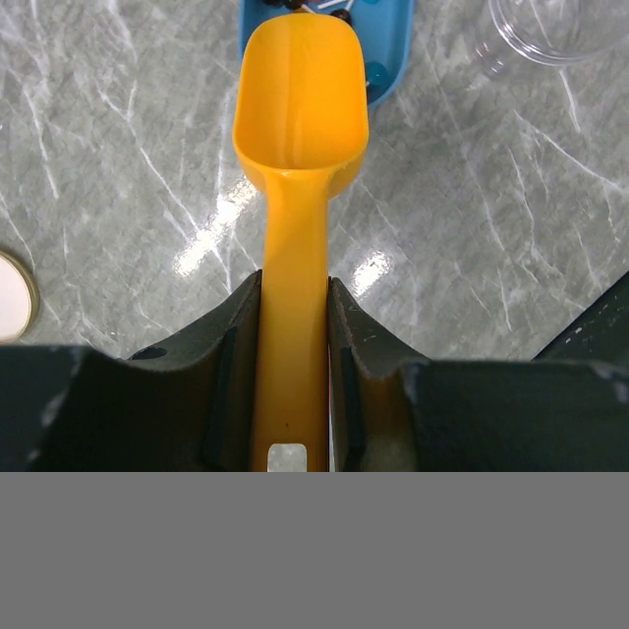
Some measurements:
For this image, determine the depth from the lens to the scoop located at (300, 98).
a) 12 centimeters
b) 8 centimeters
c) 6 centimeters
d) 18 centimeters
d
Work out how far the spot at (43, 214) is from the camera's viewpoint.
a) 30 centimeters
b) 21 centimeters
a
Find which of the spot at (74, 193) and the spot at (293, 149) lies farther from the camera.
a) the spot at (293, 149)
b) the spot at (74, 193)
b
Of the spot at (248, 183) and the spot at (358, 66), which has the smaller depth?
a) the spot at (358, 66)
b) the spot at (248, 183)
a
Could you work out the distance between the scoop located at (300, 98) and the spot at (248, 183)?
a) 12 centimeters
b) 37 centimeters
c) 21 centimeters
a
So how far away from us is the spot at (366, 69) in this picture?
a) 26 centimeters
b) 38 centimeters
a
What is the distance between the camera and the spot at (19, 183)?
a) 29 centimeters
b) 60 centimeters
a
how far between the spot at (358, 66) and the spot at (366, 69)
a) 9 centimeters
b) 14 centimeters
a
